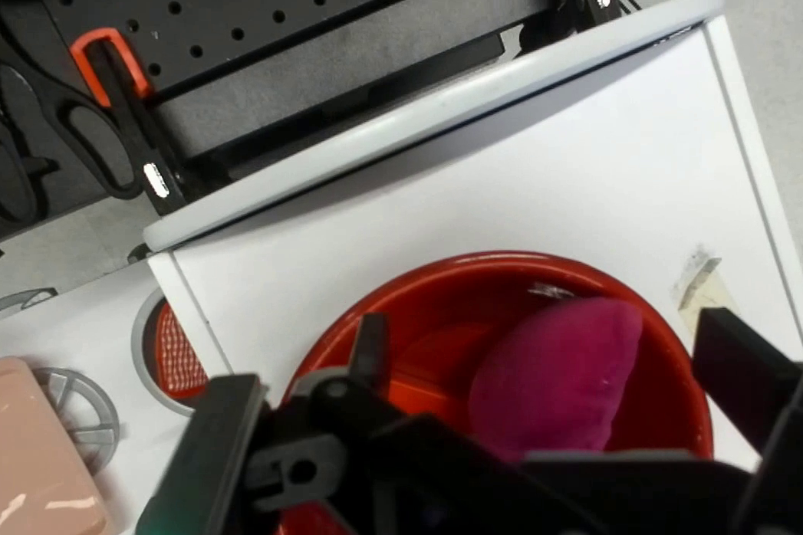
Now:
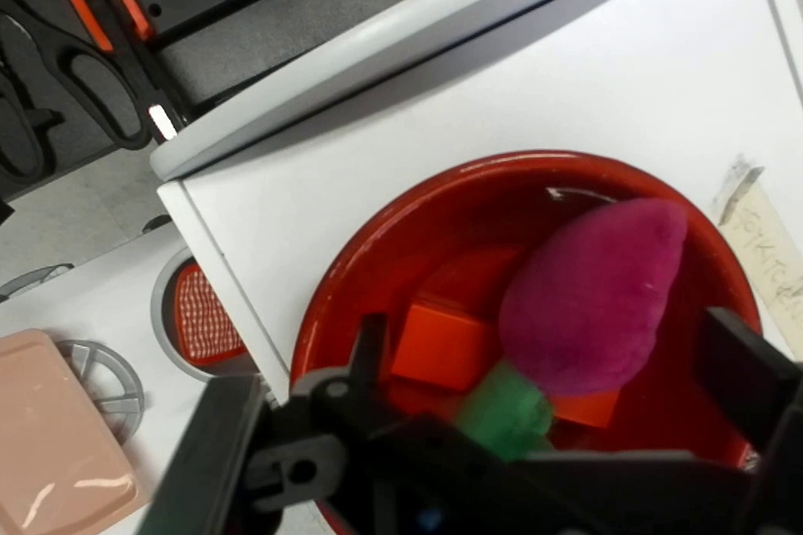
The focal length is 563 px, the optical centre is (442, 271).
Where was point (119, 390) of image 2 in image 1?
[94, 420]
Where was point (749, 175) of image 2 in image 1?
[707, 265]
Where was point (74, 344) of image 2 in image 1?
[52, 372]
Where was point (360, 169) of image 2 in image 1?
[343, 246]
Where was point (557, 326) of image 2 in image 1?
[520, 414]
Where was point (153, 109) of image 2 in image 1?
[147, 167]
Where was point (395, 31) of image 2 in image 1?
[380, 139]
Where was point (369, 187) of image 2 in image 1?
[351, 263]
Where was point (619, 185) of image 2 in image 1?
[581, 284]
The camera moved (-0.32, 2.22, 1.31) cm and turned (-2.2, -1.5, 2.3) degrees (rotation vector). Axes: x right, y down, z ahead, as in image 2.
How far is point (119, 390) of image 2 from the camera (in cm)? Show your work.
Same point in image 1: (94, 420)
Lens distortion: small
Without the rotation = (94, 420) rotated by (2.2, 1.5, -2.3) degrees = (123, 408)
Shift in y = 408 − 390 = 18 px
Pixels from centre = 408 − 271 = 137 px
Depth = (focal length × move down − pixels from centre × move ahead) ÷ shift = (563 × 2.22 − 137 × 1.31) ÷ 18 = (1249.86 − 179.47) ÷ 18 = 1070.39 ÷ 18 = 59.5 cm
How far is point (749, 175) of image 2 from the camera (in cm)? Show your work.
Same point in image 1: (707, 265)
Lens distortion: small
Without the rotation = (707, 265) rotated by (2.2, 1.5, -2.3) degrees = (725, 232)
Shift in y = 232 − 175 = 57 px
Pixels from centre = 232 − 271 = -39 px
Depth = (focal length × move down − pixels from centre × move ahead) ÷ shift = (563 × 2.22 − (-39) × 1.31) ÷ 57 = (1249.86 − (-51.09)) ÷ 57 = 1300.95 ÷ 57 = 22.8 cm
